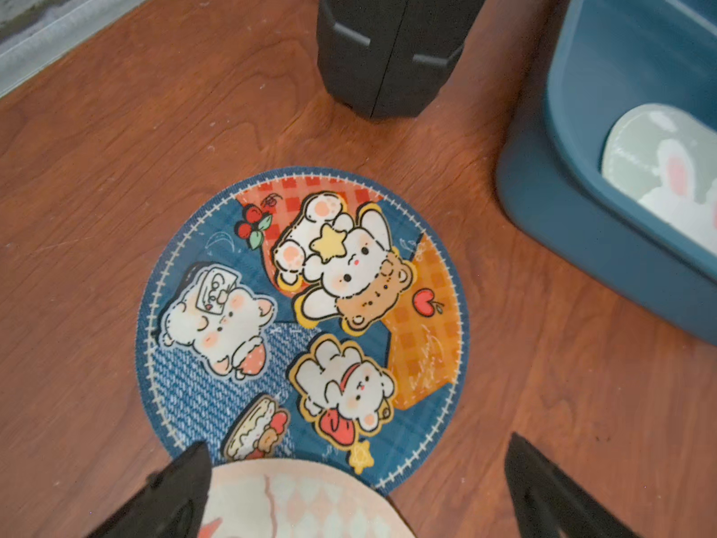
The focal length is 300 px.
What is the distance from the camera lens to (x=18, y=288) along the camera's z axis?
0.495ft

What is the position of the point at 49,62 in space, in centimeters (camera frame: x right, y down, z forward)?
(-19.0, -11.9, 19.0)

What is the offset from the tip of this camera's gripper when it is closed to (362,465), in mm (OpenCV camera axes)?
(1, 44, 62)

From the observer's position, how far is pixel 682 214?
23.7 centimetres

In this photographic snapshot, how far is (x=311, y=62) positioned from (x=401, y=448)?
0.245 meters

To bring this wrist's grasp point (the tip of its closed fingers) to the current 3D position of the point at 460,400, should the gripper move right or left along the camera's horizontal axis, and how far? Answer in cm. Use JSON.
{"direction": "right", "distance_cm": 5.9}

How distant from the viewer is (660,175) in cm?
24.5

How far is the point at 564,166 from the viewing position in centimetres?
15.0

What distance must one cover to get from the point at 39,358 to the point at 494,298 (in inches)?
9.81

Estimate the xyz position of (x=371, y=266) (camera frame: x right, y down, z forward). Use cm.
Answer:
(0.8, -0.1, 18.5)

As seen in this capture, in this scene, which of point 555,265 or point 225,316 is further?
point 555,265

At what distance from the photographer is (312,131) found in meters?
0.205

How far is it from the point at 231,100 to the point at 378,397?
0.197 m

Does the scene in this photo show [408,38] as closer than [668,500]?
Yes

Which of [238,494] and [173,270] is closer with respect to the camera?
[238,494]

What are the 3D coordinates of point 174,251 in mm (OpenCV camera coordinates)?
(-101, -9, 167)

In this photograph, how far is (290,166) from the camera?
0.632ft

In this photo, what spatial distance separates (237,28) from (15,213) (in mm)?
171

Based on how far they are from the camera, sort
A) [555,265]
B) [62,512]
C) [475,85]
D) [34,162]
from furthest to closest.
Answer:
[475,85], [555,265], [34,162], [62,512]

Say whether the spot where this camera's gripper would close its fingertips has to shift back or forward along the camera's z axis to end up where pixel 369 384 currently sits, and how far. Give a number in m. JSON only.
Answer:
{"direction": "forward", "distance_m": 0.073}

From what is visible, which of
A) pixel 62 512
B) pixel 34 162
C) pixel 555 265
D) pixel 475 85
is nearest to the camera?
pixel 62 512

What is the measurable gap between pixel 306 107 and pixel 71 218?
14.9 centimetres

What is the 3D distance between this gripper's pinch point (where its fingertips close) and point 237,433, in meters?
0.087

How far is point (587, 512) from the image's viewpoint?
6.2 centimetres

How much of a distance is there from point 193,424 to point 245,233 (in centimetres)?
9.6

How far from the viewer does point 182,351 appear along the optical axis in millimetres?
154

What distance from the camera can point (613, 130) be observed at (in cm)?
24.8
